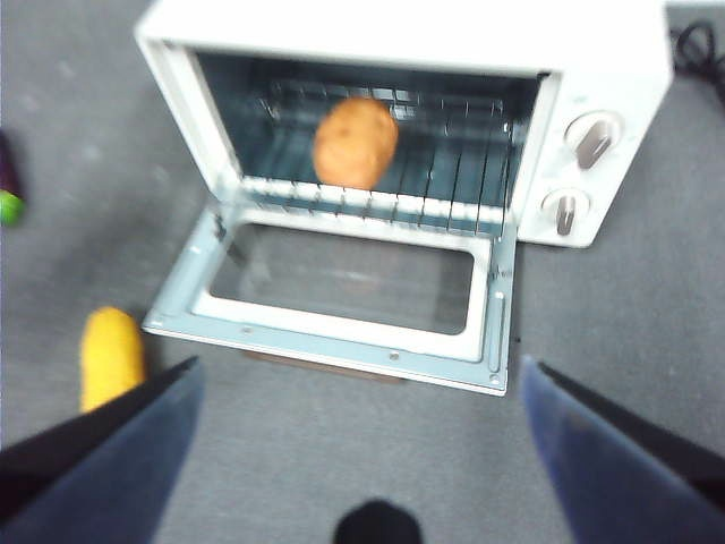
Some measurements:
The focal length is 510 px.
Is the target, the yellow vegetable at [111, 350], left or right of where the fingers are?

Left.

Does the TCP fall short of the oven at [351, 266] after 10 centimetres along its heading?

Yes.

To center the gripper on the oven at [351, 266], go left or right?

Left.

What's the approach-axis offset to the yellow vegetable at [111, 350] from the fingertips?

24.8 centimetres.

